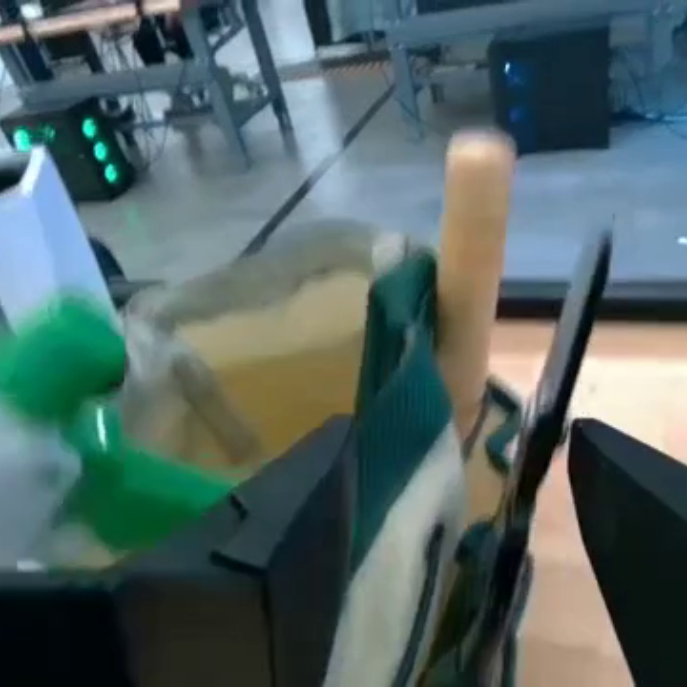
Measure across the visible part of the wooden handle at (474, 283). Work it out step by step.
Real span ~ 1.7 cm
Edge pixels: (437, 281), (498, 285)
Span in pixels = sqrt((498 - 437)**2 + (285 - 281)**2) = 61 px
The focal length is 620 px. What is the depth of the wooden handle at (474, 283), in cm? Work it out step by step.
Distance from the camera = focal length * real span / span in pixels = 620 * 1.7 / 61 = 17.3 cm
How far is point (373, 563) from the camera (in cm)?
12.6
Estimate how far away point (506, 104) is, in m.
2.606
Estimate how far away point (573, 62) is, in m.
2.468
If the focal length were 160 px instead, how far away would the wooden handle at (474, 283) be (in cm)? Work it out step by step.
Distance from the camera = focal length * real span / span in pixels = 160 * 1.7 / 61 = 4.5 cm
